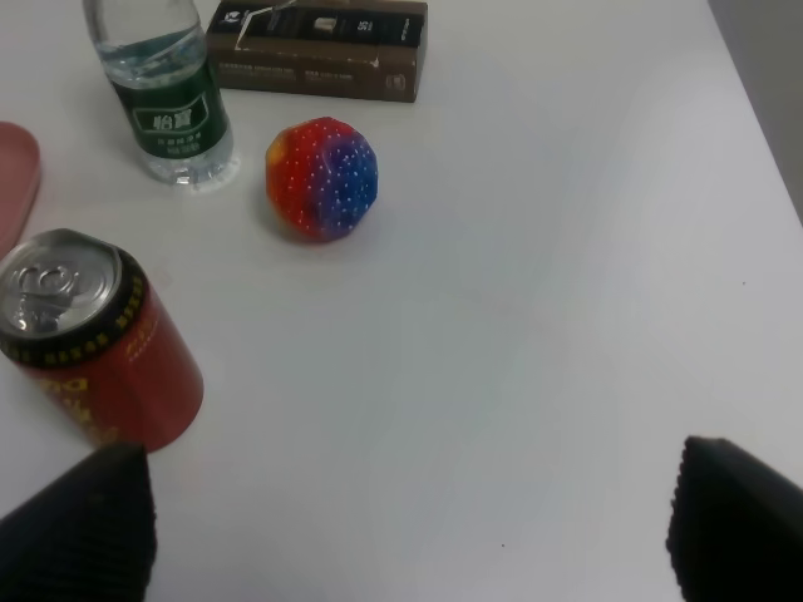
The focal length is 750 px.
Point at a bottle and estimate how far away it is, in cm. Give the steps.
Location: (162, 87)
Edge pixels: (119, 100), (214, 74)
Size in pixels = √((214 - 119)² + (100 - 74)²) = 98 px
Real size ≈ 5.6 cm
Distance = focal length × real size / size in pixels = 750 × 5.6 / 98 = 42.9 cm
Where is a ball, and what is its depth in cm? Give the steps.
Location: (321, 178)
Edge pixels: (321, 118), (321, 241)
Size in pixels = 241 - 118 = 123 px
Real size ≈ 7.1 cm
Distance = focal length × real size / size in pixels = 750 × 7.1 / 123 = 43.3 cm
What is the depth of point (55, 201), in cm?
49.8
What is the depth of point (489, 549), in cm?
35.4
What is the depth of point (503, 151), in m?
0.511
